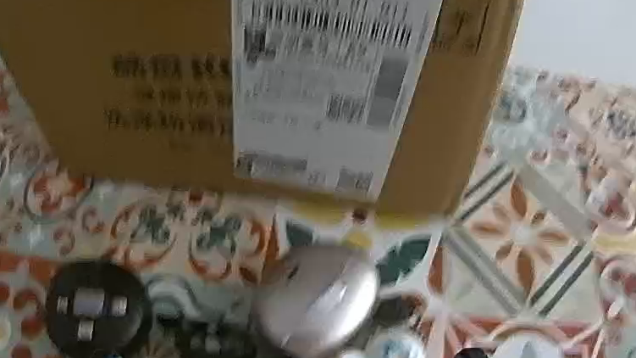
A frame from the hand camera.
The real-world width of the silver mouse at pixel (318, 306) is close to 59 mm.
The straight-line distance between the round black plug adapter at pixel (96, 310) and the open cardboard box at pixel (255, 43) is 139 mm.
